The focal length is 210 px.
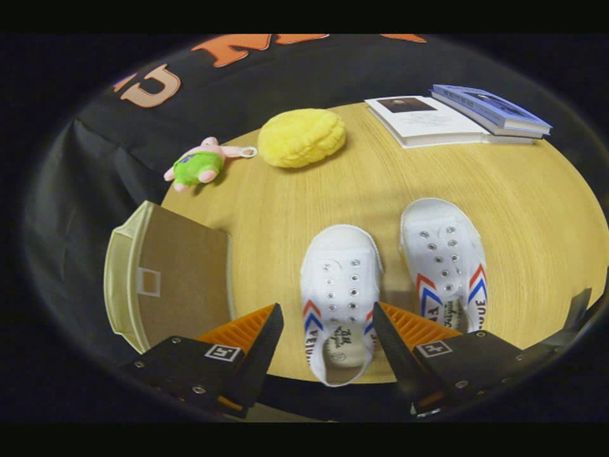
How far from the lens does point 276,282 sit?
275 mm

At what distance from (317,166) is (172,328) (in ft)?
1.142

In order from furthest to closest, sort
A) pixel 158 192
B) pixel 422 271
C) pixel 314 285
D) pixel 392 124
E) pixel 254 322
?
pixel 158 192 → pixel 392 124 → pixel 314 285 → pixel 422 271 → pixel 254 322

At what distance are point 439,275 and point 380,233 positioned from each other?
0.339ft

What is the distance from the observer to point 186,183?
427mm

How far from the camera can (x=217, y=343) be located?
0.087 meters

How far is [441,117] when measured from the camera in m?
0.283

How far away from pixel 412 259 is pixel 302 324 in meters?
0.156

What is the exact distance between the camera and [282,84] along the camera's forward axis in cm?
47.5

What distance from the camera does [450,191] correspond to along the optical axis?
0.230 metres

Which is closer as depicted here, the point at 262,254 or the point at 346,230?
the point at 346,230

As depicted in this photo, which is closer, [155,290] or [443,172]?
[155,290]

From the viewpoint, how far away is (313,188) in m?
0.324

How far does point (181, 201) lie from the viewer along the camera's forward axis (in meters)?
0.527

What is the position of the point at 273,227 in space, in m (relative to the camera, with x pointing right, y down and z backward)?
(-0.048, -0.002, -0.323)

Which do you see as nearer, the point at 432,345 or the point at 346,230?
the point at 432,345

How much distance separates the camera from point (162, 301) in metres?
0.181

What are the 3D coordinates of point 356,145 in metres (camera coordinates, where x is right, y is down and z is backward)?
(0.089, -0.172, -0.336)

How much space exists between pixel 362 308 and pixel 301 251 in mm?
131

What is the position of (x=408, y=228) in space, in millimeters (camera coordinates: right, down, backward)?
(103, 0, -189)

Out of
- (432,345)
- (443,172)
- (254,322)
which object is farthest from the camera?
(443,172)

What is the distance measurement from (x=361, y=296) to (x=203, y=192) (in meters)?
0.472

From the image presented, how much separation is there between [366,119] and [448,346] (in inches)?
17.59
